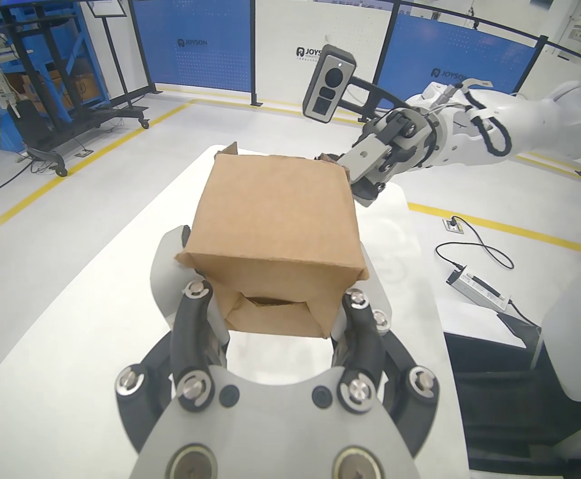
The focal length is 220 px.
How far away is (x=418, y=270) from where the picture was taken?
0.417 meters

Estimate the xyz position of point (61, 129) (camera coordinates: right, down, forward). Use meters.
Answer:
(-1.860, -0.978, 1.708)

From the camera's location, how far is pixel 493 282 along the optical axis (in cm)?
115.7

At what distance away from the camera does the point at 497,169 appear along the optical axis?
7.078 ft

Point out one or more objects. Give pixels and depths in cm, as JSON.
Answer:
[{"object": "carton", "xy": [272, 213], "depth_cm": 9.7}]

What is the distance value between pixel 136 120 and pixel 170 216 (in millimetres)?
2602

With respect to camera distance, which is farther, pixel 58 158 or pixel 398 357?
pixel 58 158

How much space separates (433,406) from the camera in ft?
0.208

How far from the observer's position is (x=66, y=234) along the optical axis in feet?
3.826

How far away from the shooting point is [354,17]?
2.010 m

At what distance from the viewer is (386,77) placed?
2.324m

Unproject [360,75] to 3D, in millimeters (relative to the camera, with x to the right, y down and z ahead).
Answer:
(936, -1910, 2375)

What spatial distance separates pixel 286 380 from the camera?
26.6cm

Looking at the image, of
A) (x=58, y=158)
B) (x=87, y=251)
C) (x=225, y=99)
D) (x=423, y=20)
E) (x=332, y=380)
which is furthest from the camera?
(x=225, y=99)

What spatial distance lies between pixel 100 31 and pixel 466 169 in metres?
4.130

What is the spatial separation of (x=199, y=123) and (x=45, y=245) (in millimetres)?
1860

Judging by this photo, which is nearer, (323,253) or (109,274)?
(323,253)

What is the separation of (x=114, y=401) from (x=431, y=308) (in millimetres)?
476
